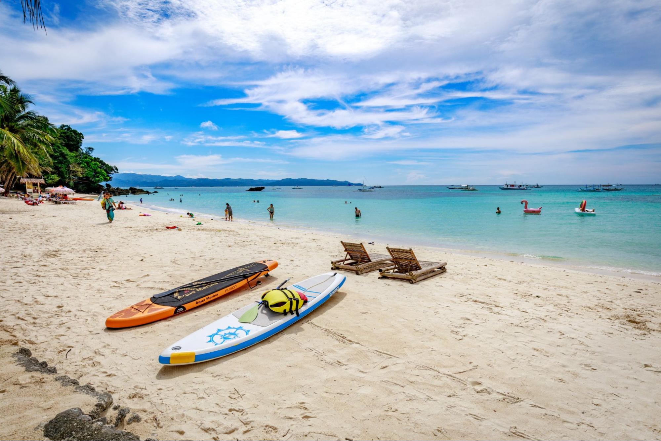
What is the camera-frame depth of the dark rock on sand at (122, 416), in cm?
311.3
